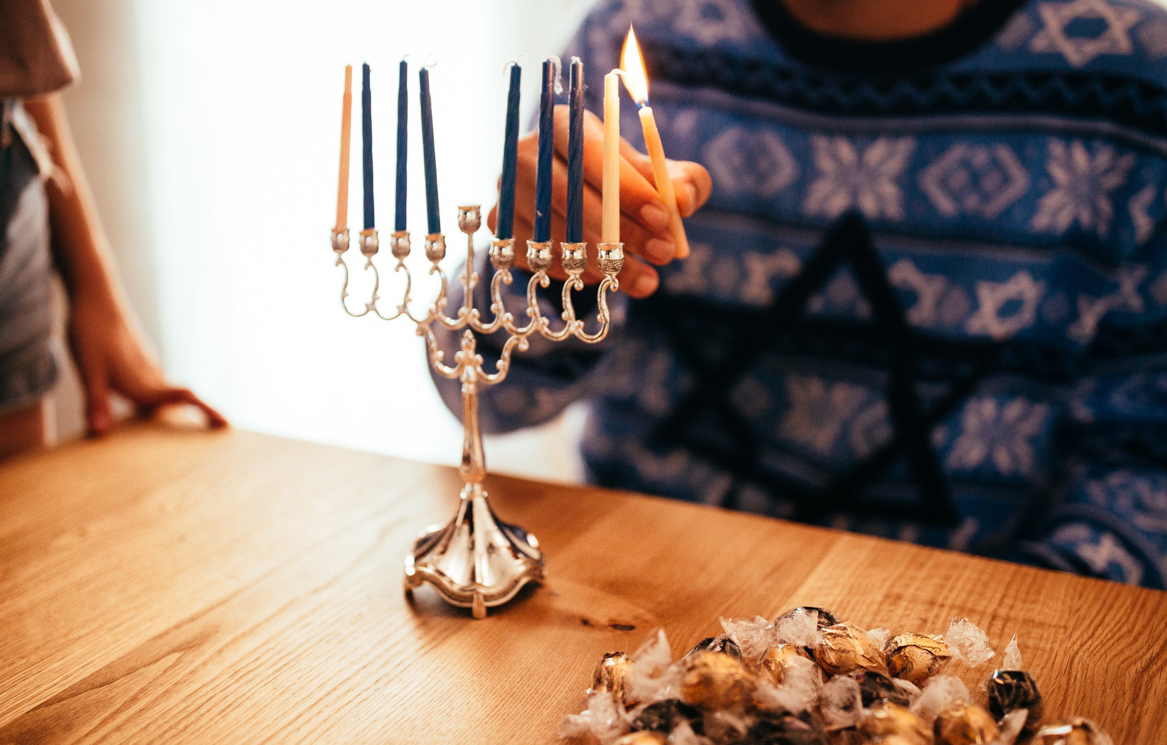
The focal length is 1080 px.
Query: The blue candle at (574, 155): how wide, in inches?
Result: 0.3 in.
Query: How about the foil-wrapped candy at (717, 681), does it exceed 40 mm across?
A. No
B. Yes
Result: A
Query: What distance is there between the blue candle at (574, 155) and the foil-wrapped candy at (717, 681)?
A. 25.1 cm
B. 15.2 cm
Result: A
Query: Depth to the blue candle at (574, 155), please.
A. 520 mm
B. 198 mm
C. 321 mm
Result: A
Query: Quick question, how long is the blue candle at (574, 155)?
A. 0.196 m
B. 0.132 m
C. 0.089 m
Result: C
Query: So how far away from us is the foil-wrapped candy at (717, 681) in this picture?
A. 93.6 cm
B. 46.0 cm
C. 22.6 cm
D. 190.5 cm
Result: B
